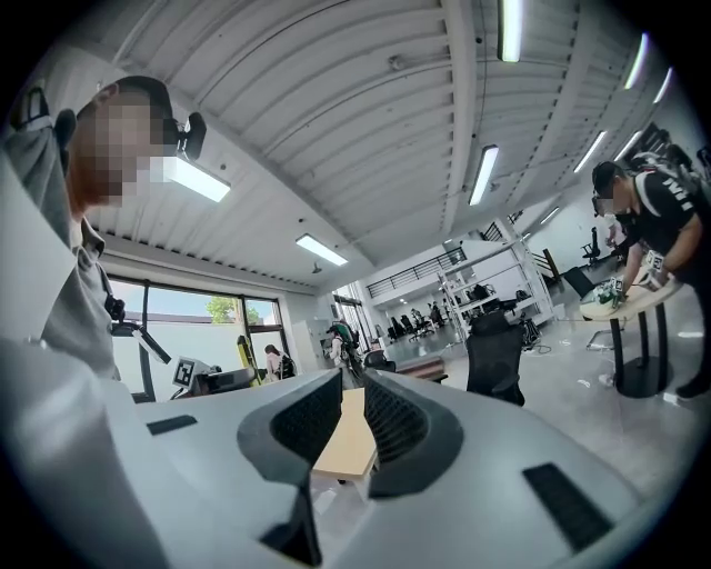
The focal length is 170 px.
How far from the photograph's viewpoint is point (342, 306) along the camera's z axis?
5183 mm

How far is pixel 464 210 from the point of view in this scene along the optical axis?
303.6 centimetres

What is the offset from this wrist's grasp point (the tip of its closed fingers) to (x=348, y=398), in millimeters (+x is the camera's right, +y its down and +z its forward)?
(-23, 914, 1210)

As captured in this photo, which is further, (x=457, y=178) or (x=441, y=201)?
(x=441, y=201)

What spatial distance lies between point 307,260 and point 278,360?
6.422 ft

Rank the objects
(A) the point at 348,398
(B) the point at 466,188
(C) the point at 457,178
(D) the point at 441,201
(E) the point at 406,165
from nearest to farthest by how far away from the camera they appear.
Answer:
(A) the point at 348,398, (E) the point at 406,165, (C) the point at 457,178, (B) the point at 466,188, (D) the point at 441,201

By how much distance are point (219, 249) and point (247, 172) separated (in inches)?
54.42

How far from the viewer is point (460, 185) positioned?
2.033 metres

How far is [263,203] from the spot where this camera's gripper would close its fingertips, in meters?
2.175

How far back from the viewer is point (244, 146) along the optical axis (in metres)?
0.977

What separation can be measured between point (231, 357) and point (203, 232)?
80.79 inches

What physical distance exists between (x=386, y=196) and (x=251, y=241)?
209.5 centimetres

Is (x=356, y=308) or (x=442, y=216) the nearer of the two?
(x=442, y=216)

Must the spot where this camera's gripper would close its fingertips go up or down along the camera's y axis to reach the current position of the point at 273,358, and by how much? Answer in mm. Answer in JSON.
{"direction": "down", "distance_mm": 1104}

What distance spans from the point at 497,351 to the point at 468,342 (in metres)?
0.299

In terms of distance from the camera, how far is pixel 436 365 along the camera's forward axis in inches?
121.36

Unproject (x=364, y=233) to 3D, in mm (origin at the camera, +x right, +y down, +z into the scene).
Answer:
(247, -1016, 3053)

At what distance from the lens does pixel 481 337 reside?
1.208 m

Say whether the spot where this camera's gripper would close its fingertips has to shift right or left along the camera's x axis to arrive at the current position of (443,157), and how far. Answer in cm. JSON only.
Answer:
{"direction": "right", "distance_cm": 120.9}

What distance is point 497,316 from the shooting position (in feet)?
3.681

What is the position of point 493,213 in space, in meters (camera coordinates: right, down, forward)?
(3.395, -1.774, 3.110)

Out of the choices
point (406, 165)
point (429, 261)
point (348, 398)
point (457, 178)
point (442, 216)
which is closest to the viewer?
point (348, 398)

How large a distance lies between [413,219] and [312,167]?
2.200 m

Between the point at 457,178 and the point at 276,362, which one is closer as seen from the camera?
the point at 457,178

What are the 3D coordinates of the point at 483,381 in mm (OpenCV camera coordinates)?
(1037, 736, 1014)

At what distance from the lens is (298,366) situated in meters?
3.389

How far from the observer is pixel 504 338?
1004 mm
